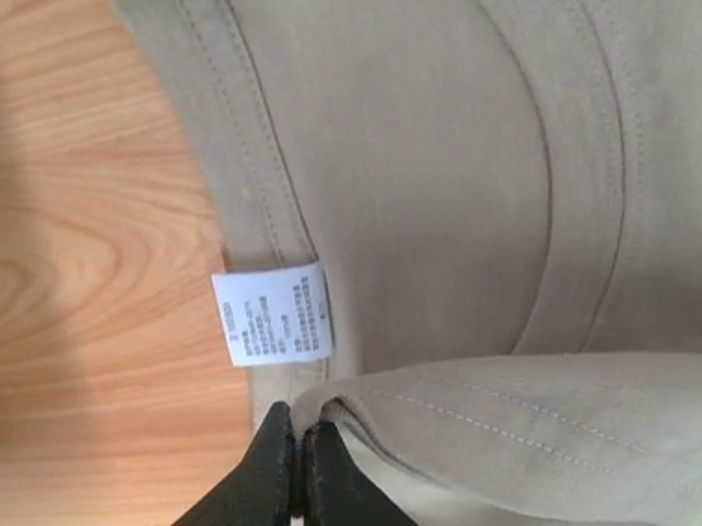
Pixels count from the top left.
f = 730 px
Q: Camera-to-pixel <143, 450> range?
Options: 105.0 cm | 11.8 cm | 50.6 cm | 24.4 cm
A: 24.4 cm
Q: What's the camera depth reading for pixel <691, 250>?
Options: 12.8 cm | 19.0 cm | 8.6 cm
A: 19.0 cm
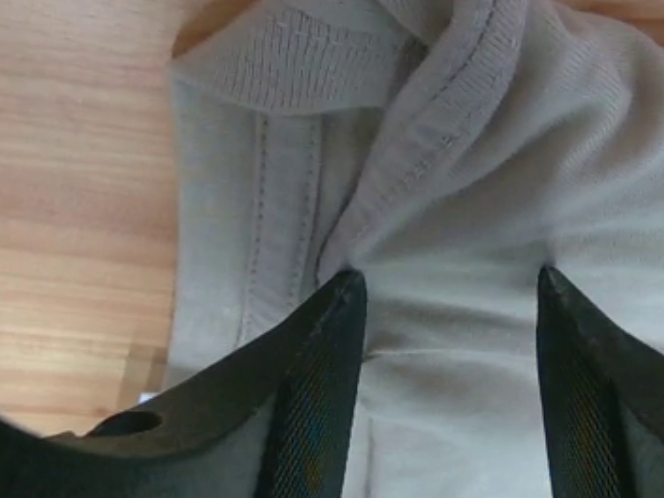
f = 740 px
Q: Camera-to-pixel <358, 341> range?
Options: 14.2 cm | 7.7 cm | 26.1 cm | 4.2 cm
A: 14.2 cm
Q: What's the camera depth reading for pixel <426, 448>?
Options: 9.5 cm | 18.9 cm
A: 18.9 cm
